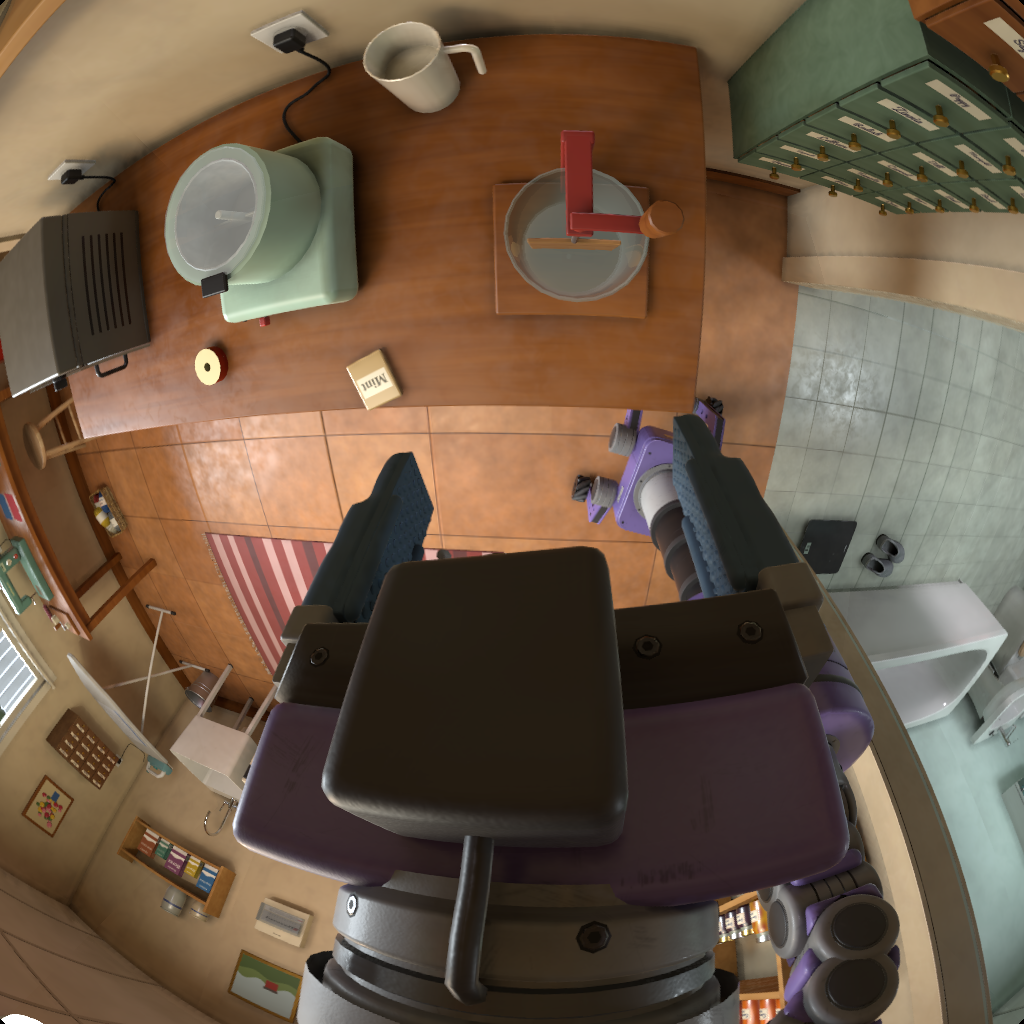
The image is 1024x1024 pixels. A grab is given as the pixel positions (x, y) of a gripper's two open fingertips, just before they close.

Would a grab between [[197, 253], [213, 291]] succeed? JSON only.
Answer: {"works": false, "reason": "finger_hits_object"}

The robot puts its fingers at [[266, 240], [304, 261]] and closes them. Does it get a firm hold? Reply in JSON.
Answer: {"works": false, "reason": "finger_hits_object"}

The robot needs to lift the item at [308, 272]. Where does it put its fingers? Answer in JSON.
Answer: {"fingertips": [[201, 295], [218, 251]]}

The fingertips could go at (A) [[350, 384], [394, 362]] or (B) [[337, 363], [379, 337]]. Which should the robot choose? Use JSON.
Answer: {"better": "A", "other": "misses"}

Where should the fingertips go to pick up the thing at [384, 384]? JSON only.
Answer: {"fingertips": [[357, 397], [395, 365]]}

